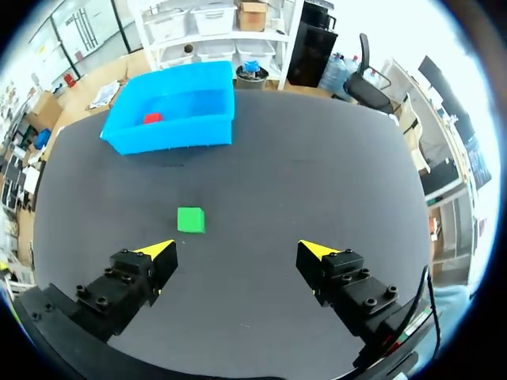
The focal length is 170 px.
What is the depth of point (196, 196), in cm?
23.5
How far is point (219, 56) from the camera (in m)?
1.030
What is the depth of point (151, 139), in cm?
22.6
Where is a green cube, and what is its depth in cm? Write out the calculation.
Pixel: (190, 219)
Edge pixels: (191, 207), (191, 233)
Size in pixels = 233 - 207 = 26 px
True size ≈ 3.1 cm
Depth = focal length · true size / size in pixels = 170 · 3.1 / 26 = 20.3 cm
